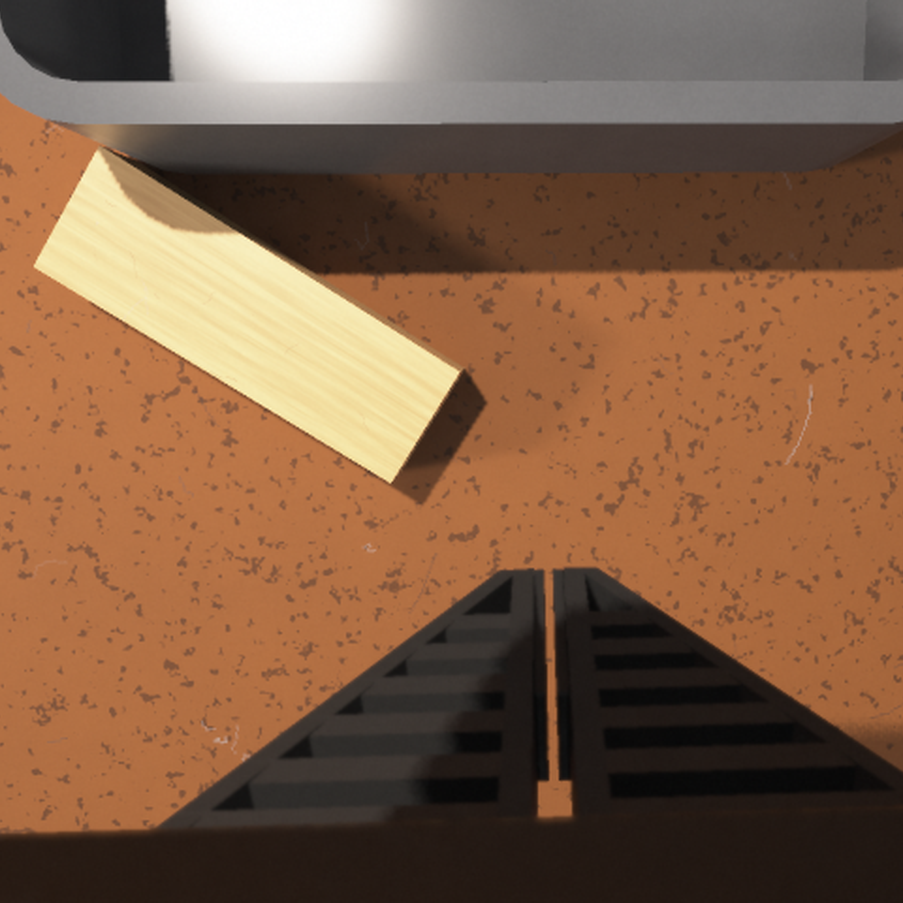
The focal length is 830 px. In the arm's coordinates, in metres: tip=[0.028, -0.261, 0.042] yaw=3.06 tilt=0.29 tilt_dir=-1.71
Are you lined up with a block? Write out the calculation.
Block: at (247, 313)
Where the gripper would land: (536, 451)
Gap right in the image ≈ -0.060 m
Gap up in the image ≈ 0.033 m
Image right, in the arm's axes = (cos(yaw), sin(yaw)) = (cos(3.06), sin(3.06)) = (-0.997, 0.082)
Image up, in the arm's axes = (-sin(yaw), cos(yaw)) = (-0.082, -0.997)
Move = gap right × image right + gap up × image up = -0.060 × (-0.997, 0.082) + 0.033 × (-0.082, -0.997) = (0.057, -0.038) m
Goal = tip + move = (0.028, -0.261) + (0.057, -0.038) = (0.085, -0.299) m
Length of the move = √(0.057² + (-0.038)²) = 0.069 m
Lined up (within 0.02 m)? 0.069 ≥ 0.02, so no
